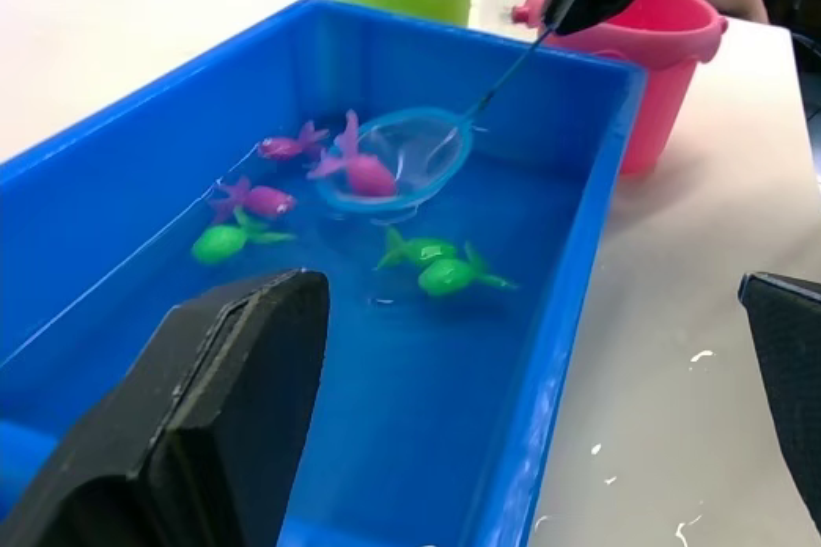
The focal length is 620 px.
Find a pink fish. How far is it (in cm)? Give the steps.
Position in the image: (280, 150)
Opposite edges: (259, 145), (325, 137)
Apparent size = √((325 - 259)² + (145 - 137)²) = 66 px
Physical size ≈ 3.5 cm
Distance = focal length × physical size / apparent size = 620 × 3.5 / 66 = 32.9 cm
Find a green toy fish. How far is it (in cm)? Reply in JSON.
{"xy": [420, 252], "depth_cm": 26.6}
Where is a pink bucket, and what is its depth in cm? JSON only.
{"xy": [655, 44], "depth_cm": 29.9}
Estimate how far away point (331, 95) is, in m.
0.330
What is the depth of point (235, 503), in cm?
6.3
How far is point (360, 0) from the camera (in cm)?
34.4
